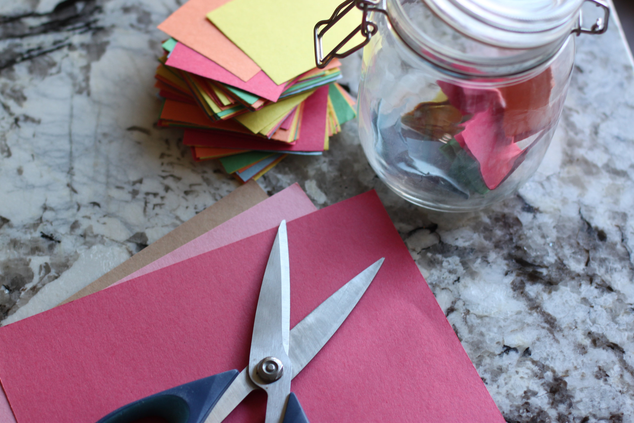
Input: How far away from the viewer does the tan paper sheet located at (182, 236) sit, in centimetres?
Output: around 30.4 centimetres
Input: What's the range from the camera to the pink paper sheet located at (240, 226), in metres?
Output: around 0.304 metres
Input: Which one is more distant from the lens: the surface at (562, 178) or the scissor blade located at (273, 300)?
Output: the surface at (562, 178)
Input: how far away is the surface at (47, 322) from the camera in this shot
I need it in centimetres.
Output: around 27.7 centimetres
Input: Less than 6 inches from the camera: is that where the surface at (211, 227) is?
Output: no
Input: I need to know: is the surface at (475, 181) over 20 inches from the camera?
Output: no
